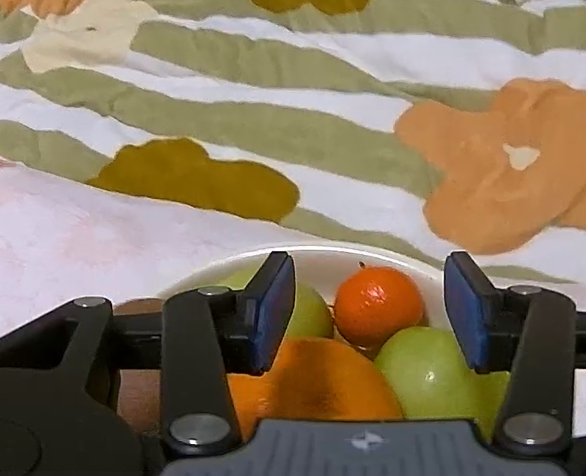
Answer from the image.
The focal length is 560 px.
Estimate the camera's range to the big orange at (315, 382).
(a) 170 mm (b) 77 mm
a
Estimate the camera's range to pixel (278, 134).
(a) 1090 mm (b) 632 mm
b
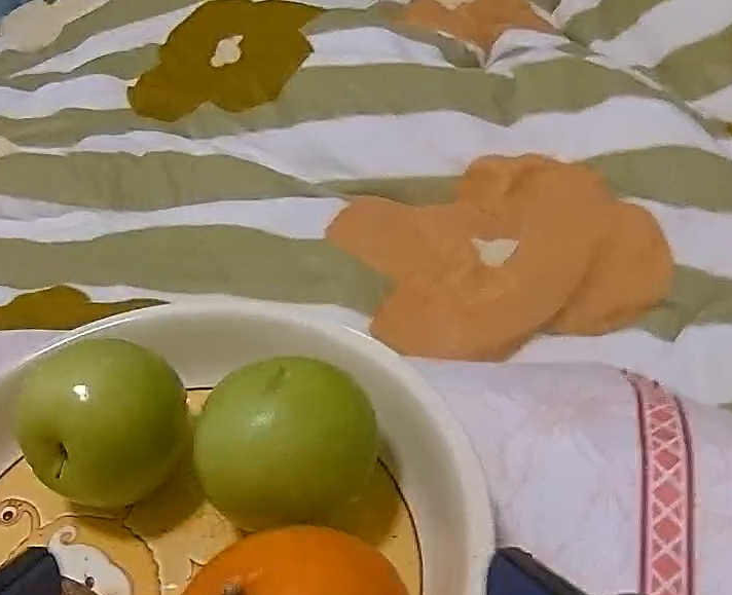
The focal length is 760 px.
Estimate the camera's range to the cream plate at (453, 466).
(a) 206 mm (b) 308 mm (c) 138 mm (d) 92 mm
a
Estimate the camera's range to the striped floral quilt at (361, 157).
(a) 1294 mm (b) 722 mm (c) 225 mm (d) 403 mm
b
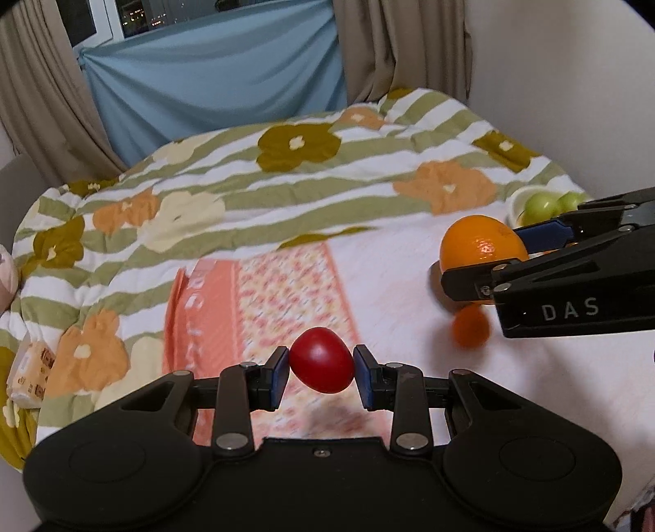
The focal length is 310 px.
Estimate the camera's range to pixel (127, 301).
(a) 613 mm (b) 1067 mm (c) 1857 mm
a
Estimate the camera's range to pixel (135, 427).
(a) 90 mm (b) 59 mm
b
